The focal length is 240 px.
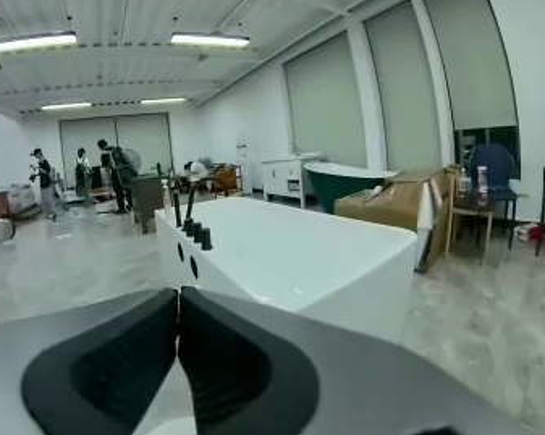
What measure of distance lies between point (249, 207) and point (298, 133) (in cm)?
318.9

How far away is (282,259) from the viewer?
0.88 metres

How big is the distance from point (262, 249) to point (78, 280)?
1.75 meters

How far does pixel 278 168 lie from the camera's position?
4.19m

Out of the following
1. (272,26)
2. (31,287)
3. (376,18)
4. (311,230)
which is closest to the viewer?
(311,230)

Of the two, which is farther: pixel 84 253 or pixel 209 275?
pixel 84 253

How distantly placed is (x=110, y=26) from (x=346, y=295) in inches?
148.85

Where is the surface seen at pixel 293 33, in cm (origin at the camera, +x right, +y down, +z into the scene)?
(54.6, -293.6, 343.8)

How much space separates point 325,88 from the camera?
372.2 centimetres

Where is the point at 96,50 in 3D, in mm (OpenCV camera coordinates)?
(-2477, -2482, 2414)

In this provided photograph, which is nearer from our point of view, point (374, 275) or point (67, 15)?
point (374, 275)

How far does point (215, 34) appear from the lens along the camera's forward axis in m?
2.67

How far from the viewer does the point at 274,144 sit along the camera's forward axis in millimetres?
4845

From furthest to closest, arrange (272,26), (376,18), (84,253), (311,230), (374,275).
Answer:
1. (272,26)
2. (376,18)
3. (84,253)
4. (311,230)
5. (374,275)

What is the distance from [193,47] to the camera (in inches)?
130.36

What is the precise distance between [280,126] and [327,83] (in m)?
1.26

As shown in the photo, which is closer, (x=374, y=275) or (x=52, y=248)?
(x=374, y=275)

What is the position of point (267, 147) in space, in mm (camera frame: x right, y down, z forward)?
(-60, -1423, 5015)

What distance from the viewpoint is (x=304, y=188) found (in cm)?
390.1

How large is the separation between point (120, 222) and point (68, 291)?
2.38 meters

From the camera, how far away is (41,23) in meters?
1.42

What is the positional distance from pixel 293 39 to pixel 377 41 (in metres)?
1.37

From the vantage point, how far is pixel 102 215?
4024 millimetres
